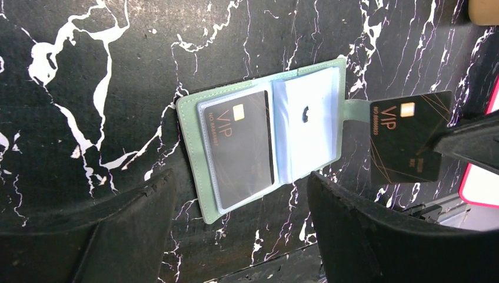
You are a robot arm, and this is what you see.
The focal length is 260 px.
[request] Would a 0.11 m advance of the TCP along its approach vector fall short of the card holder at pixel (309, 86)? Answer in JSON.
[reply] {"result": false}
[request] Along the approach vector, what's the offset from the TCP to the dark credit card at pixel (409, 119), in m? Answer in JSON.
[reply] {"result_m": 0.054}
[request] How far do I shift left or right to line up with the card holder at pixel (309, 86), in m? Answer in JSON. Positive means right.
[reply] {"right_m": 0.054}
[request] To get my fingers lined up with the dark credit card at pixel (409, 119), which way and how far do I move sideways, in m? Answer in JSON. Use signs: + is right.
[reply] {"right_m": 0.127}
